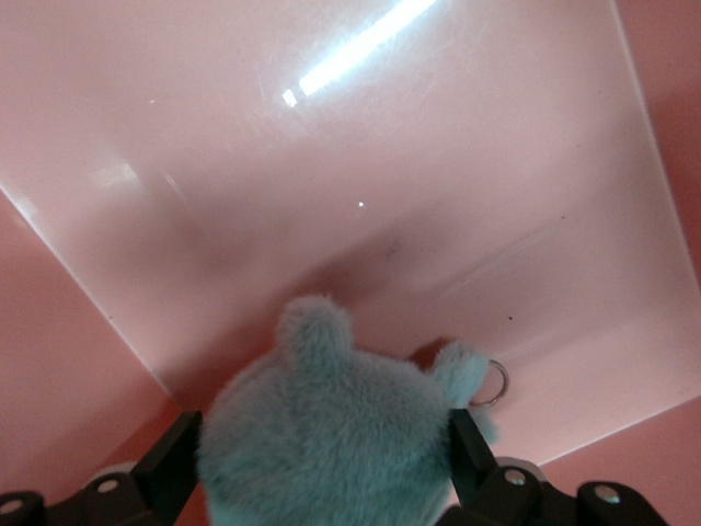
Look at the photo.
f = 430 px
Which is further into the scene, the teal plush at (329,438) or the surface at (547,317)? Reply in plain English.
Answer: Measured from the camera, the farther of the teal plush at (329,438) and the surface at (547,317) is the surface at (547,317).
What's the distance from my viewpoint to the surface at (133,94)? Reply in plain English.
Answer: The distance from the camera to the surface at (133,94) is 14.4 cm.
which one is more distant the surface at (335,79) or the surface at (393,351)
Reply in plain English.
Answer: Out of the surface at (335,79) and the surface at (393,351), the one further from the camera is the surface at (393,351).
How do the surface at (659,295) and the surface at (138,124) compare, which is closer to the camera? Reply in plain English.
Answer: Between the surface at (138,124) and the surface at (659,295), the nearer to the camera turns out to be the surface at (138,124).
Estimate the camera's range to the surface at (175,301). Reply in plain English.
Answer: The range from the camera to the surface at (175,301) is 16.9 cm.
